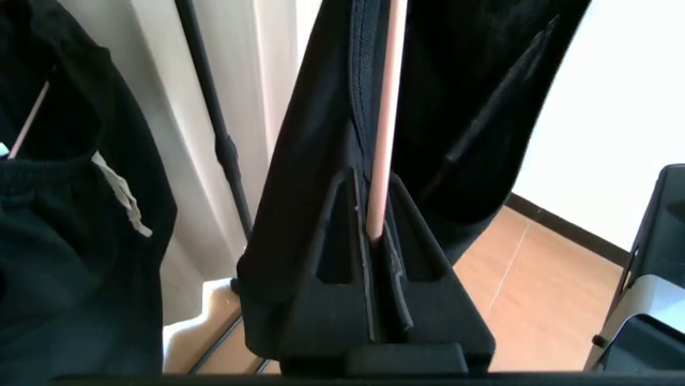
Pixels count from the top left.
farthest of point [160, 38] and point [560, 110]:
point [560, 110]
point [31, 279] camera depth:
26.9cm
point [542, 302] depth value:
128.6cm
